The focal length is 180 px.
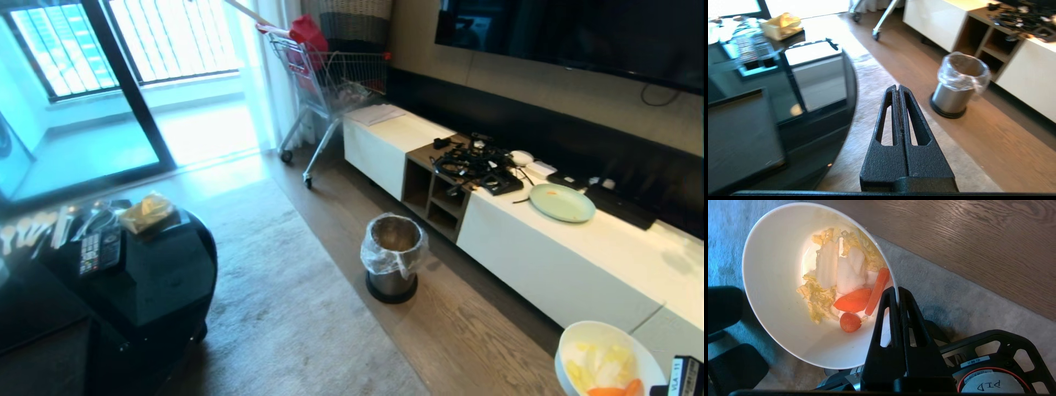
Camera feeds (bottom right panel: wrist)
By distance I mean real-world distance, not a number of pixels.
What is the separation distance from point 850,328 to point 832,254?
0.222 feet

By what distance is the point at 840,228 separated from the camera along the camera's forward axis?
14.5cm

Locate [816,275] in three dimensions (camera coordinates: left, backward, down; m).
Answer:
(0.060, -0.158, -0.021)

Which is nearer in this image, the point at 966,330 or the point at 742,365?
the point at 966,330

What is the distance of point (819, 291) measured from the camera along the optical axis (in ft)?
0.523

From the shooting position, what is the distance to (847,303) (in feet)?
0.506

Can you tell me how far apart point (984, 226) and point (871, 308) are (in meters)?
0.666

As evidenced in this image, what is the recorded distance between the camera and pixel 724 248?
950 millimetres

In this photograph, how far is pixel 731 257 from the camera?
95.4cm

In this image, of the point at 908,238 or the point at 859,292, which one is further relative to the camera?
the point at 908,238

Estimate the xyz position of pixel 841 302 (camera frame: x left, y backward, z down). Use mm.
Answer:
(38, -156, 3)

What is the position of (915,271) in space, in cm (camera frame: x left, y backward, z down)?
(-13.9, -75.8, -12.1)

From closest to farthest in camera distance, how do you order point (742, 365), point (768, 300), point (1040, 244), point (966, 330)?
1. point (768, 300)
2. point (1040, 244)
3. point (966, 330)
4. point (742, 365)

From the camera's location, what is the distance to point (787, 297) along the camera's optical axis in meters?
0.155

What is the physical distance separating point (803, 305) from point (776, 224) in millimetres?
70

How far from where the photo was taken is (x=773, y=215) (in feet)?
0.379

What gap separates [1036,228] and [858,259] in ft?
2.410

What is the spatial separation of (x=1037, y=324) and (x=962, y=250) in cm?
41.1

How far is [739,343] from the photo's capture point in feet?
3.713

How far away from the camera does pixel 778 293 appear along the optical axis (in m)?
0.150

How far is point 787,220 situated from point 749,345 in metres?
1.304

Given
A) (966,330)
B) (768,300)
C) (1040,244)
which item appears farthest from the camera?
(966,330)
